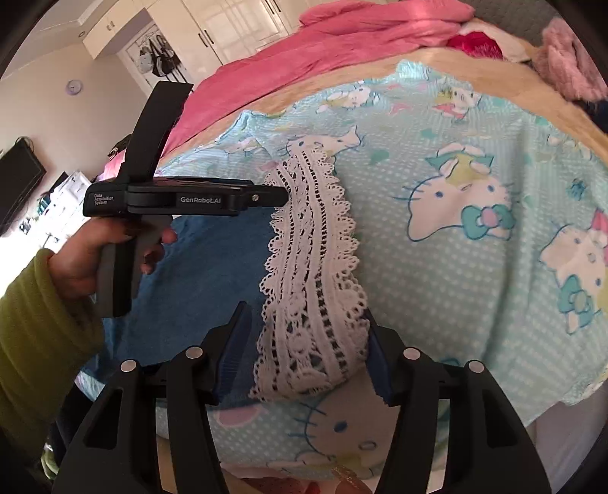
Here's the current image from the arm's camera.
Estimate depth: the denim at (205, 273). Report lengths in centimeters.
19.0 cm

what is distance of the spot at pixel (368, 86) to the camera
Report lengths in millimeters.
336 mm

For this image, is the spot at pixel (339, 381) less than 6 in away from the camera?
yep

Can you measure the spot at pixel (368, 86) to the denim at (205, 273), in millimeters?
405 mm

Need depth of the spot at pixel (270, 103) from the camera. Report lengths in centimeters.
51.6 cm

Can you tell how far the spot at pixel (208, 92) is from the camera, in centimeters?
64.1 cm

